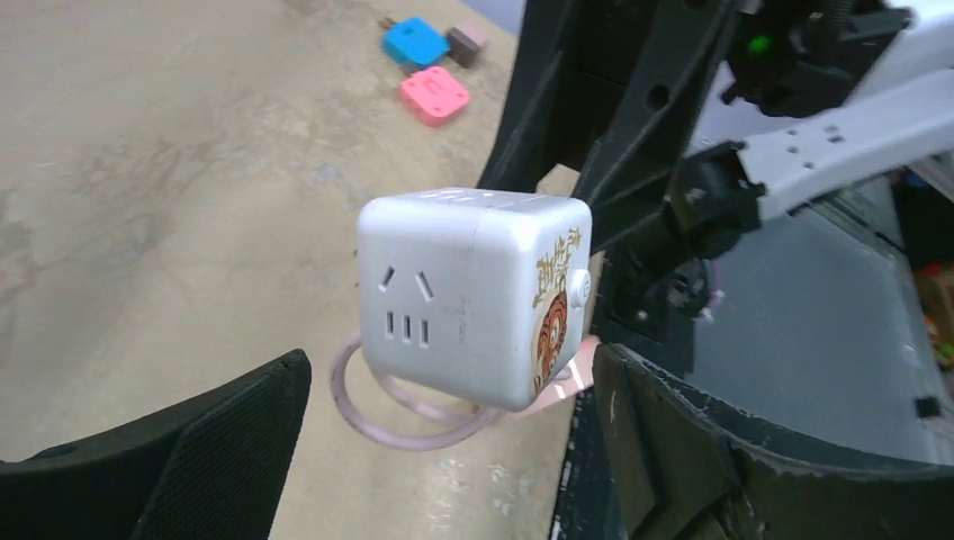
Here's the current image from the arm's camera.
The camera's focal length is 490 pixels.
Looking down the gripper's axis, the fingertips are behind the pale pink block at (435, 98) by 38 centimetres.
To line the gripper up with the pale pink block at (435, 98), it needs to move 4 centimetres left.
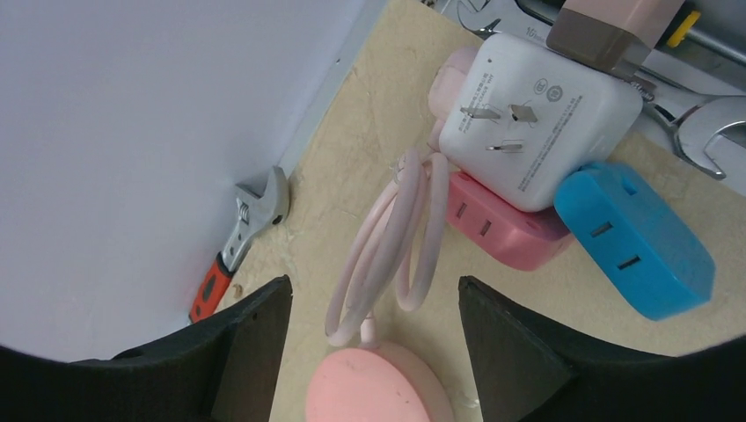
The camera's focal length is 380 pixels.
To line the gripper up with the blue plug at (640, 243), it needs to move 8 centimetres right.
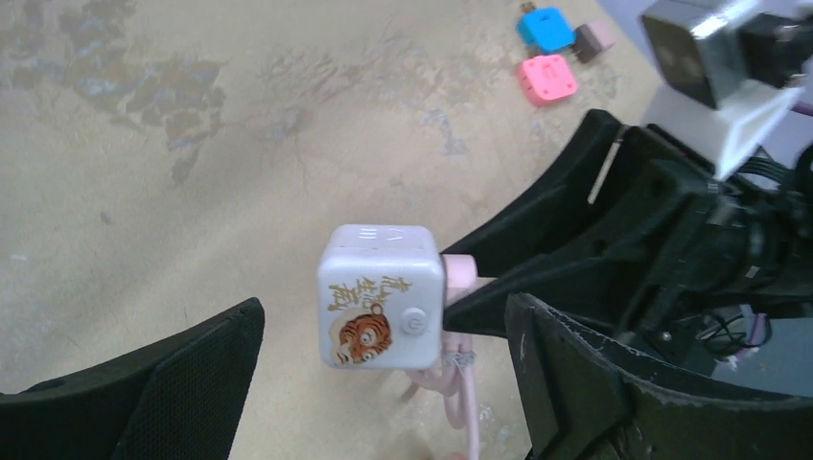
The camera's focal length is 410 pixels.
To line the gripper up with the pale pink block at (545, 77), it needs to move 16 centimetres right.
